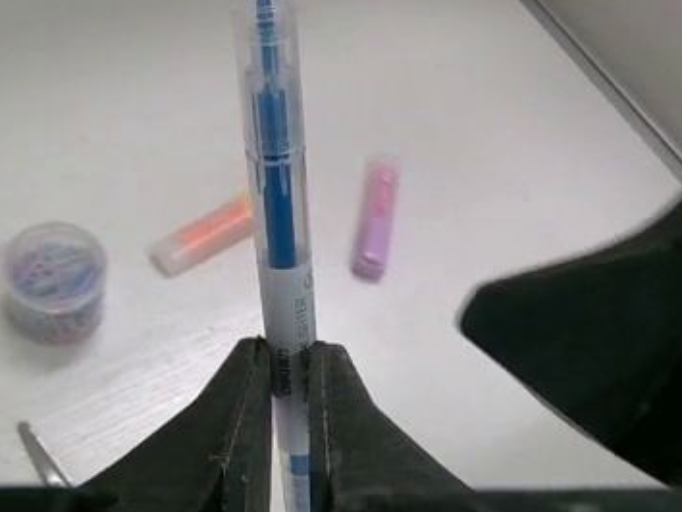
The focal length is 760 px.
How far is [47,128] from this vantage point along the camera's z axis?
0.550 meters

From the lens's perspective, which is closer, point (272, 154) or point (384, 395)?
point (272, 154)

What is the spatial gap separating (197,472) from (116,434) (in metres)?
0.390

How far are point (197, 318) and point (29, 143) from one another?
0.181 metres

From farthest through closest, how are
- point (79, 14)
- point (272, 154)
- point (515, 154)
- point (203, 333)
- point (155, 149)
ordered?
point (515, 154) → point (79, 14) → point (155, 149) → point (203, 333) → point (272, 154)

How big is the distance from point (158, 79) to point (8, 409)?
293 millimetres

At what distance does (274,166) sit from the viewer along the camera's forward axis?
121 millimetres

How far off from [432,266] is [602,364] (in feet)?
1.273

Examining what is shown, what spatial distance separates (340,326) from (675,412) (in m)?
0.336

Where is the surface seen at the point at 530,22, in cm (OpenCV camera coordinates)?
(20.0, -24.7, 80.3)

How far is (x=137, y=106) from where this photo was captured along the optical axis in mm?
585

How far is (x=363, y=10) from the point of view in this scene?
73.2 centimetres

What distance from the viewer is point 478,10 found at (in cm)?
78.6

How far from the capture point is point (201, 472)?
0.269ft

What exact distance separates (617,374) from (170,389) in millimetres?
328

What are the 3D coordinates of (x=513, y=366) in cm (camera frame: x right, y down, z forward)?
(4.2, 2.7, 18.3)

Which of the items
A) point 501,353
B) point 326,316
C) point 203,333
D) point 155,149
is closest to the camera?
point 501,353

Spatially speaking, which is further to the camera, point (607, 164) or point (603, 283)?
point (607, 164)

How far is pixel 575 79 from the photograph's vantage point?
0.770 meters

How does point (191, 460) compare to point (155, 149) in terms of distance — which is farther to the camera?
point (155, 149)

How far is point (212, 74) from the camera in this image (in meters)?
0.628

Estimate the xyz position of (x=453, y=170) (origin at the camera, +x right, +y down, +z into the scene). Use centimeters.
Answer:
(9.6, -7.3, 64.8)

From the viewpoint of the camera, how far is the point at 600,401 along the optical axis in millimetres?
202
